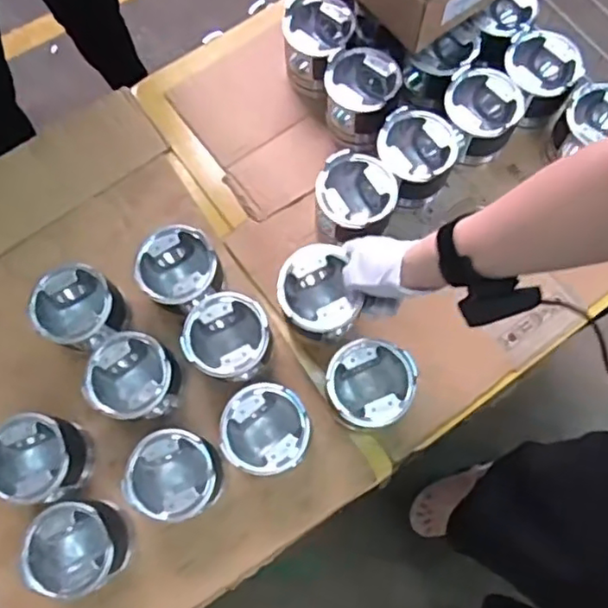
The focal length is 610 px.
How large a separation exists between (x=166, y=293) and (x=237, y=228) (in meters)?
0.141

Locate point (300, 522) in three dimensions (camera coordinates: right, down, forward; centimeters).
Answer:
(-0.5, 26.7, 74.5)

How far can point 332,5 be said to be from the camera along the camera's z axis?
825mm

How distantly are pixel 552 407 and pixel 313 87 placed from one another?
2.782 ft

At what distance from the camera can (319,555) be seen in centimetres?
127.0

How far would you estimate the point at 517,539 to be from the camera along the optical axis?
623mm

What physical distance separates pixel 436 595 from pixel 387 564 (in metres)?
0.111

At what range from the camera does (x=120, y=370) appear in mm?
734

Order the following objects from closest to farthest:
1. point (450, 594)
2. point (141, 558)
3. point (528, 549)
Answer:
1. point (528, 549)
2. point (141, 558)
3. point (450, 594)

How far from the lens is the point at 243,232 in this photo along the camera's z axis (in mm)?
844

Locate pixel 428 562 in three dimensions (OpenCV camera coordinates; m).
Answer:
(0.253, 0.525, 1.240)

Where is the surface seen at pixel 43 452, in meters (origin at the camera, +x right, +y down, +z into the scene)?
(-0.309, 0.176, 0.721)

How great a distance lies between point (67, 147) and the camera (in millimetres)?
891

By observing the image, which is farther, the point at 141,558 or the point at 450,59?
the point at 450,59

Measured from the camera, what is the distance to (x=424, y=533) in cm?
123.9

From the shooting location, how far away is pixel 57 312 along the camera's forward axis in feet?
2.474

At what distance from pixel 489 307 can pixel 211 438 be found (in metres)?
0.416

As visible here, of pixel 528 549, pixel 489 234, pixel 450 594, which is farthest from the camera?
pixel 450 594

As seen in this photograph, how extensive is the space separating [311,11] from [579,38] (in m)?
0.359

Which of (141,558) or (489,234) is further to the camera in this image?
(141,558)

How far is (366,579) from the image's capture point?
1.255m

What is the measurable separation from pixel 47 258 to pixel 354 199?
421 mm

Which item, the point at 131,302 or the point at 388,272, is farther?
the point at 131,302
